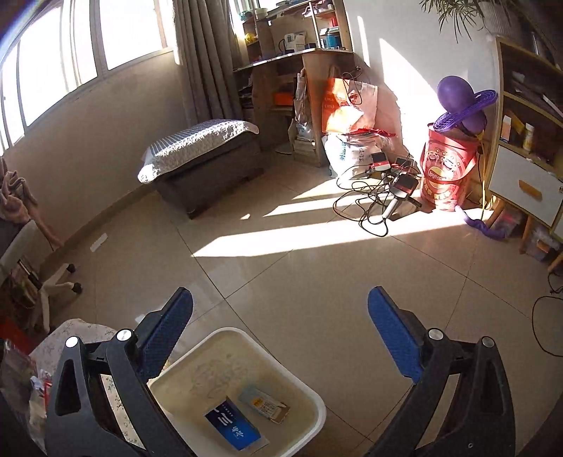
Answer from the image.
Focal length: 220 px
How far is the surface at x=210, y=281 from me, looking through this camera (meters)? Somewhere near 0.736 m.
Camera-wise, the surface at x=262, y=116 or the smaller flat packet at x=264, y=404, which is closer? Pretty sure it's the smaller flat packet at x=264, y=404.
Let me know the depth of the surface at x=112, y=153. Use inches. Around 47.0 in.
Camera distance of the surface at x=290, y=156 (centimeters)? It's roughly 146.7 cm from the lens.
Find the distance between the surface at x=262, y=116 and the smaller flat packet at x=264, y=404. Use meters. That's roughly 1.697 m.
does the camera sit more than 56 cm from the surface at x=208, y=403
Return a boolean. False
